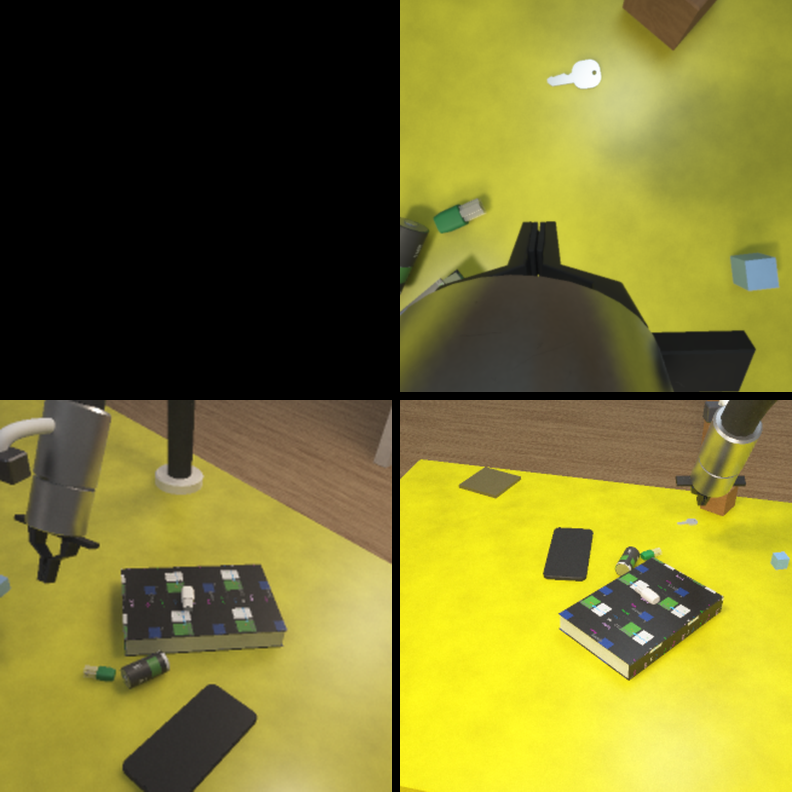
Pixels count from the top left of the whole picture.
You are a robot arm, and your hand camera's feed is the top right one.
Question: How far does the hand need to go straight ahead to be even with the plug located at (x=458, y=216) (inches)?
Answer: Approx. 3.4 in.

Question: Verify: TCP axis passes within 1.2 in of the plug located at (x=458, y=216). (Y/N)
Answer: N.

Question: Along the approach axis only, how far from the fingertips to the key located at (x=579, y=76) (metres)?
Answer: Looks like 0.137 m.

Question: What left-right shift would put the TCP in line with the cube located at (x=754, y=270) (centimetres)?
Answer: Around 13.4 cm right.

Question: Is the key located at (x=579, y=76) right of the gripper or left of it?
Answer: The answer is right.

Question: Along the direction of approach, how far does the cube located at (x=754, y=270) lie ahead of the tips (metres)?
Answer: Something like 0.056 m.

